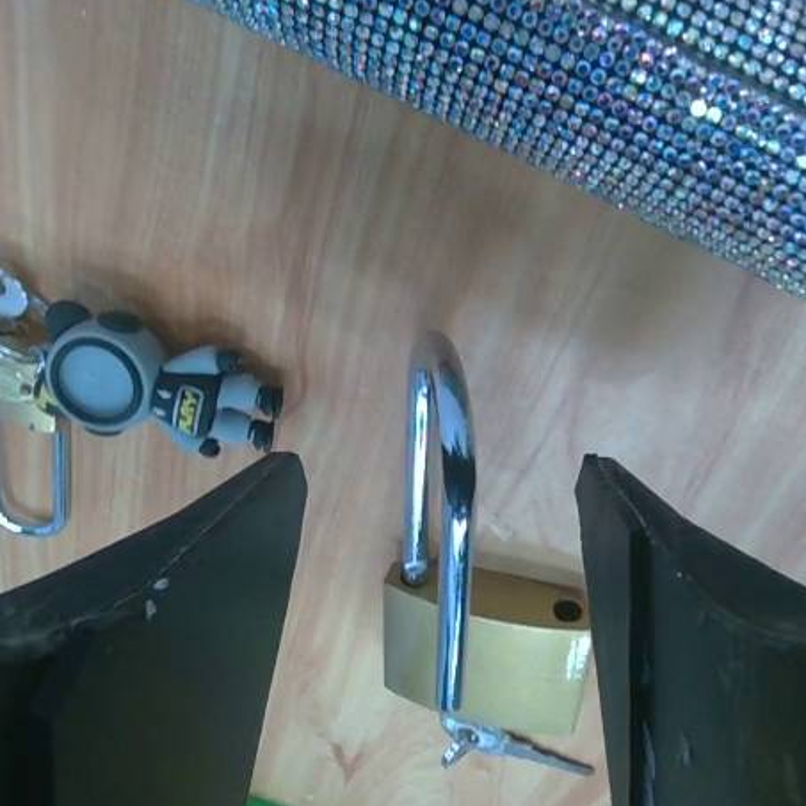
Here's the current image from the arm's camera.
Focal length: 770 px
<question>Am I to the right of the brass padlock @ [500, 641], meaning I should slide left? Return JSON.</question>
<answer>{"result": false}</answer>
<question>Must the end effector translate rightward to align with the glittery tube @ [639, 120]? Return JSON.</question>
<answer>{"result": true}</answer>
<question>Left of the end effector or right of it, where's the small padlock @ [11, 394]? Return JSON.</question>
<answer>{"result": "left"}</answer>
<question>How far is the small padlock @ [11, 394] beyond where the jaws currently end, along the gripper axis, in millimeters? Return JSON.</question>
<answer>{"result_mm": 39}</answer>
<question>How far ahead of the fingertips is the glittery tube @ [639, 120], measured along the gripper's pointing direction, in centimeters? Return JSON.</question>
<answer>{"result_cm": 0.9}</answer>
